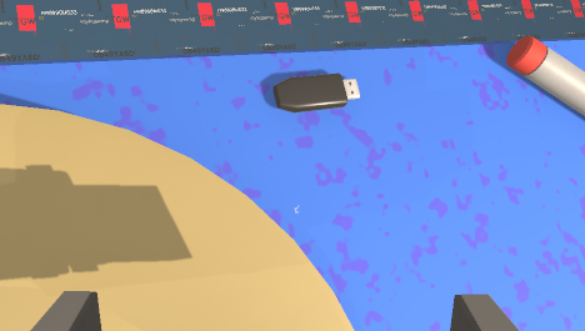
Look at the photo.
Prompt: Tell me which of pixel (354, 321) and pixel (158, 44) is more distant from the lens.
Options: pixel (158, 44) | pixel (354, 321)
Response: pixel (158, 44)

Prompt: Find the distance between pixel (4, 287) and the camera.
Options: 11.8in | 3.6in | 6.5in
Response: 6.5in

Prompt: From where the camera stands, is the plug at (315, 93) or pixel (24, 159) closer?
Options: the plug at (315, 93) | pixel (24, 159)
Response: pixel (24, 159)

